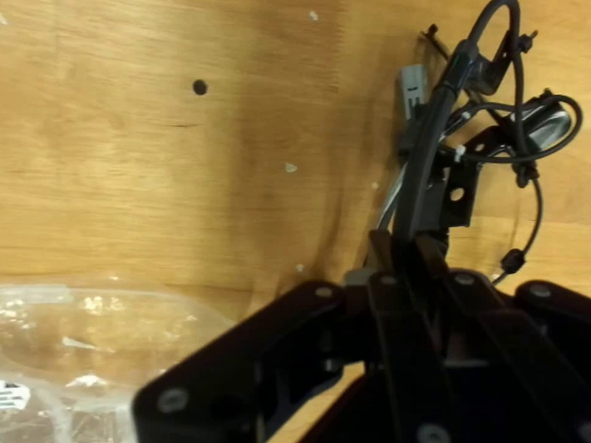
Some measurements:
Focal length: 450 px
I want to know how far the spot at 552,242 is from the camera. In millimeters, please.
Approximately 365 millimeters.
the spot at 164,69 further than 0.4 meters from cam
no
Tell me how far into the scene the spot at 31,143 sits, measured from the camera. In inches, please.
11.4 inches, roughly.
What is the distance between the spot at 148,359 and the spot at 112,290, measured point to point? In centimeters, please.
About 5.6 centimeters.
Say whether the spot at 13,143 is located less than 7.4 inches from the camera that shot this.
no
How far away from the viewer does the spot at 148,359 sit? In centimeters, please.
The spot at 148,359 sits about 32.8 centimeters away.
